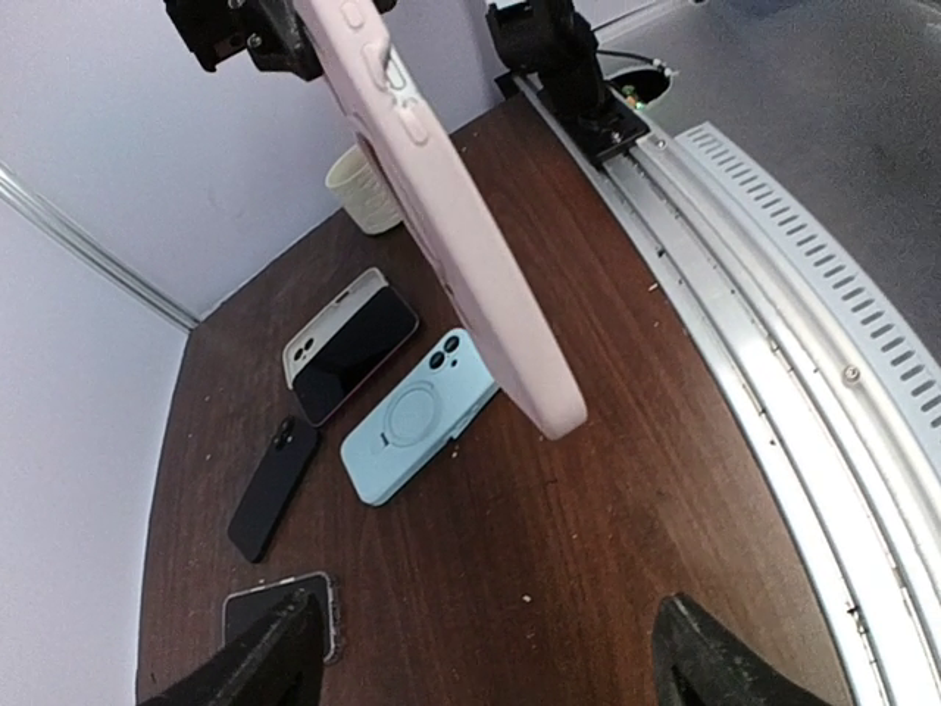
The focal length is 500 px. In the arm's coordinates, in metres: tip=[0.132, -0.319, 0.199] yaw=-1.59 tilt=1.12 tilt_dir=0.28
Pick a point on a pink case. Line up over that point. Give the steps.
Pink case: at (403, 138)
Spot straight below the gripper: (669, 642)
Error right in the picture ≈ 0.014 m, ignoring height (the point only appears left of the landing spot because of the viewpoint)
Error up in the picture ≈ 0.081 m
Picture right, in the arm's axes = (cos(yaw), sin(yaw)) = (cos(-1.59), sin(-1.59)) = (-0.019, -1.000)
Picture up, in the arm's axes = (-sin(yaw), cos(yaw)) = (1.000, -0.019)
Move = error right × picture right + error up × picture up = 0.014 × (-0.019, -1.000) + 0.081 × (1.000, -0.019) = (0.081, -0.016) m
Goal = tip + move = (0.132, -0.319) + (0.081, -0.016) = (0.213, -0.335) m
Distance to move = √(0.081² + (-0.016)²) = 0.083 m
Lined up before moving (within 0.02 m)? 0.083 ≥ 0.02, so no
